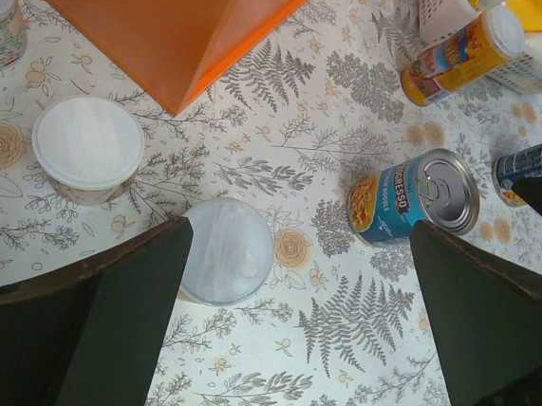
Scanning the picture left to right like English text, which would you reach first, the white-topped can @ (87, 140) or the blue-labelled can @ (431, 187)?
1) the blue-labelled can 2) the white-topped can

2)

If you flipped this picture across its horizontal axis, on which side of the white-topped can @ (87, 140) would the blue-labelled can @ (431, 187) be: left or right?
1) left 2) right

2)

